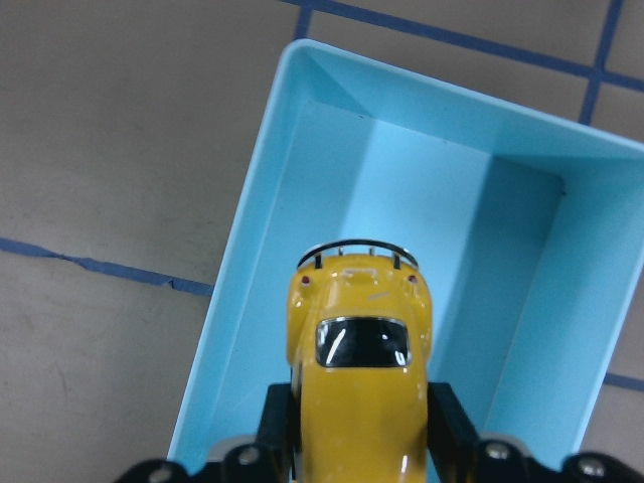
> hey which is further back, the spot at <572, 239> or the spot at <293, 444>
the spot at <572, 239>
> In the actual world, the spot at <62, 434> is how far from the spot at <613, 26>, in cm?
55.2 cm
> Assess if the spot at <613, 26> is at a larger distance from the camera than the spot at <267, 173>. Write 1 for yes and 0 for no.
1
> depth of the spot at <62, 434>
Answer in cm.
38.5 cm
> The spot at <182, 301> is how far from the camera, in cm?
37.5 cm
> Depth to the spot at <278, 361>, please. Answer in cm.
37.5 cm
